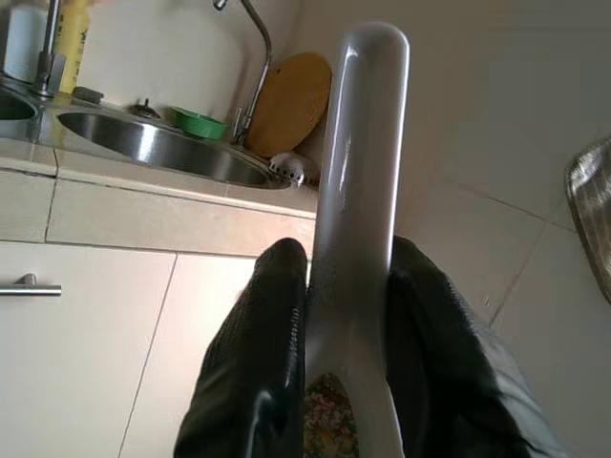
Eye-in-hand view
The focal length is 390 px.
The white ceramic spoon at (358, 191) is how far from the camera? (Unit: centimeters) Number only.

8.6

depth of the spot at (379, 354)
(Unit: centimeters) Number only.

8.4

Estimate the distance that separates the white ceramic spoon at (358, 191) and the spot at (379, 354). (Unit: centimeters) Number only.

3.6

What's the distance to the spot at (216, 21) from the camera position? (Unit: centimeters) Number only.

93.5

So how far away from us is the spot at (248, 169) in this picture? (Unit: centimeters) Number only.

86.2

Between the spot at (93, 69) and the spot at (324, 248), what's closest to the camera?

spot at (324, 248)

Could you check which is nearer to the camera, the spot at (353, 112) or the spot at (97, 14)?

spot at (353, 112)

